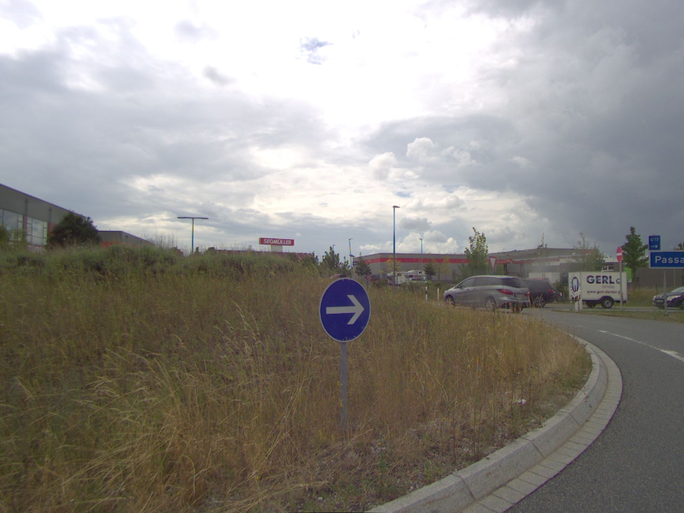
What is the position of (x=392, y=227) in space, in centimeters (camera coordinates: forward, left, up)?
(3249, -386, 212)

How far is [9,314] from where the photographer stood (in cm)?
549

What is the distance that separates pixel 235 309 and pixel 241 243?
188 inches

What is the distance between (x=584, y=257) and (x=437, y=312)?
39786 millimetres

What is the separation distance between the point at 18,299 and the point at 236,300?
9.93ft

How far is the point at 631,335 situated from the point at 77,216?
6015cm

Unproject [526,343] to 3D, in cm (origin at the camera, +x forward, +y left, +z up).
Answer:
(769, -335, -152)

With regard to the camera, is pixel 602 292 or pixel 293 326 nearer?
pixel 293 326

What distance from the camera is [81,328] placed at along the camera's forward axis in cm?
496

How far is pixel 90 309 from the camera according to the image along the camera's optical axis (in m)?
5.45

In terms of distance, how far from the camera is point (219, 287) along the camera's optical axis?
25.8ft

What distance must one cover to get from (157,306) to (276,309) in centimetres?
192

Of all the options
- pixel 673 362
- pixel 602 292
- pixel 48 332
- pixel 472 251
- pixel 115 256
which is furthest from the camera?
pixel 472 251

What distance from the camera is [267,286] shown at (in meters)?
8.17

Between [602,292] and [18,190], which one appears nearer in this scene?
[602,292]

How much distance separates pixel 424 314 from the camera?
29.0 feet

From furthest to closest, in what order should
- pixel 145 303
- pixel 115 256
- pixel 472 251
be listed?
pixel 472 251
pixel 115 256
pixel 145 303

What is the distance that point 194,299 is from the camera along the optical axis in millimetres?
6201

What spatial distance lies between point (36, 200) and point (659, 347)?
6854cm

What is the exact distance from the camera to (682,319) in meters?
14.8

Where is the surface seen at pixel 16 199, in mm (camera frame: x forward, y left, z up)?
(51679, 40180, 6835)

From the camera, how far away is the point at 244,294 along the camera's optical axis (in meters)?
7.55

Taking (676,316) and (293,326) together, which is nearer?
(293,326)
